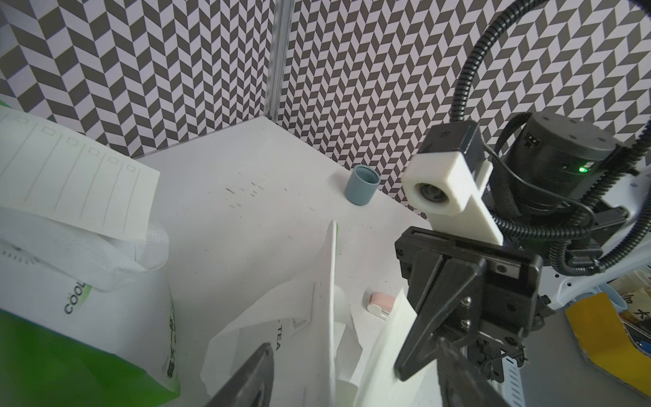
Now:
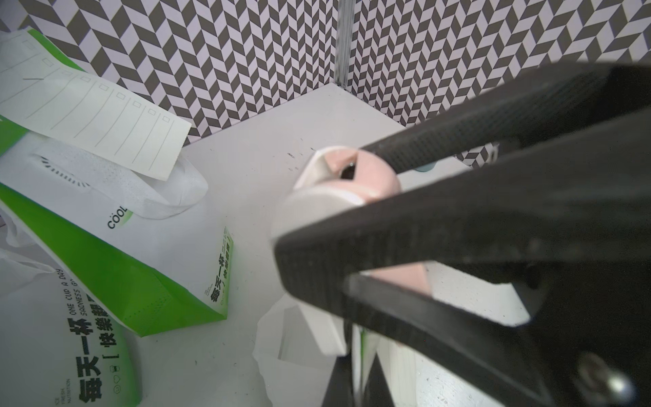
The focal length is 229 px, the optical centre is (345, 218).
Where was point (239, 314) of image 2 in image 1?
[193, 389]
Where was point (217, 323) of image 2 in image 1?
out of view
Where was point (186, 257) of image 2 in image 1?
[143, 335]
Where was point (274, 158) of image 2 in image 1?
[210, 194]
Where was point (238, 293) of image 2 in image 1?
[188, 362]
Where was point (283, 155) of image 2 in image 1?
[220, 191]
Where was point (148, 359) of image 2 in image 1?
out of view
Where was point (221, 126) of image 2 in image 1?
[130, 156]
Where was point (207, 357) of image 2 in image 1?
out of view
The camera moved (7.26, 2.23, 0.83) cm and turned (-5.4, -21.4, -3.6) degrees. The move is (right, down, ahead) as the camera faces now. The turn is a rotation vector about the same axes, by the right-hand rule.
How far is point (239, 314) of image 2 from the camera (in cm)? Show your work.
Match in image 1: (193, 389)
Lens distortion: small, but non-square pixels can throw off triangulation
Depth ≈ 31.8 cm
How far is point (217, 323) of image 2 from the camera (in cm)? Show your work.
Match in image 1: out of view, so can't triangulate
Depth ≈ 30.9 cm
